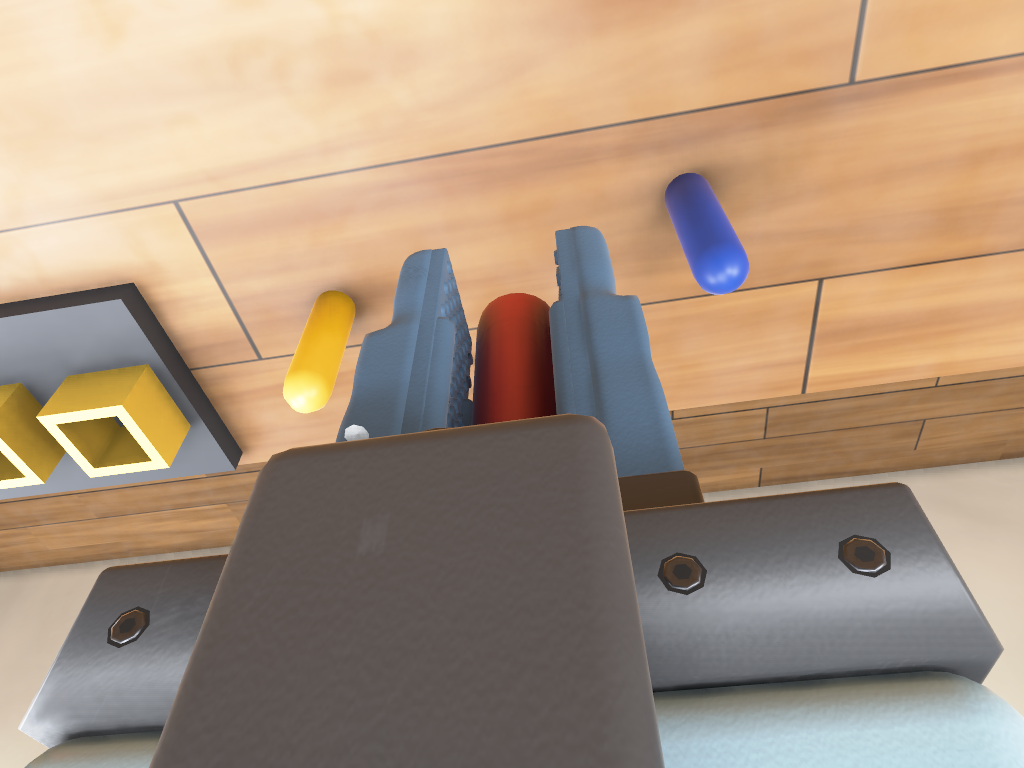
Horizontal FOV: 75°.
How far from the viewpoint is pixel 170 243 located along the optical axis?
303mm

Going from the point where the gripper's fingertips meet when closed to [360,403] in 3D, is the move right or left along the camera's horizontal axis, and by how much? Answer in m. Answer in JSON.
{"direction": "left", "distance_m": 0.025}

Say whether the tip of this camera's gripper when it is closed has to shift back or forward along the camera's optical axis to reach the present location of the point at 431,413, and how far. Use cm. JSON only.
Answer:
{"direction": "back", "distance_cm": 4.8}

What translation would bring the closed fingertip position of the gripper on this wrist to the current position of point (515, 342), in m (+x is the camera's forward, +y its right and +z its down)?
(-0.015, 0.001, 0.013)

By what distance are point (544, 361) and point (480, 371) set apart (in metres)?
0.014

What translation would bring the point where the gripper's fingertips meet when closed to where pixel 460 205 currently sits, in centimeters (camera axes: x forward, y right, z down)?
(13.4, -2.2, -5.6)

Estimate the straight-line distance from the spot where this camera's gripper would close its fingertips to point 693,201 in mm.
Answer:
137

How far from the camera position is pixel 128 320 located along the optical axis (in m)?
0.314

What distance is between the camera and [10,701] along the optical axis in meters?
1.531

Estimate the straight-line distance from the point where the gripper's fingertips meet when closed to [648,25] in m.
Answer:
0.150

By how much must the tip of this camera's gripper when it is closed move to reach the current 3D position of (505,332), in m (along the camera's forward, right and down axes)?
(-0.011, -0.001, 0.011)

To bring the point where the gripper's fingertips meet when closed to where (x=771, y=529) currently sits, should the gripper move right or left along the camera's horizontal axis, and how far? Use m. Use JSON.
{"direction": "right", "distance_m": 0.028}

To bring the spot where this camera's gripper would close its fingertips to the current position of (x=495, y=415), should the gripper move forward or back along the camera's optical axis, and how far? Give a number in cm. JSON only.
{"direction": "back", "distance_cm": 3.0}

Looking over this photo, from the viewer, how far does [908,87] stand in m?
0.259

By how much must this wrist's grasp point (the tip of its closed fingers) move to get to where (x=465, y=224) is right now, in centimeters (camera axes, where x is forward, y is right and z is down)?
(14.0, -2.1, -4.9)

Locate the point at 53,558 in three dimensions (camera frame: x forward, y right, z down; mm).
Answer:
(1800, -1244, 473)

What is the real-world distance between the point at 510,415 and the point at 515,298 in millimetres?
39

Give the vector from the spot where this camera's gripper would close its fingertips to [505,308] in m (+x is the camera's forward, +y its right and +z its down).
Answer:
(-0.004, -0.001, 0.005)

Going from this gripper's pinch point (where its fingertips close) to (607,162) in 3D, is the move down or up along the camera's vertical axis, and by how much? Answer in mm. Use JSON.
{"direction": "up", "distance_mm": 71}
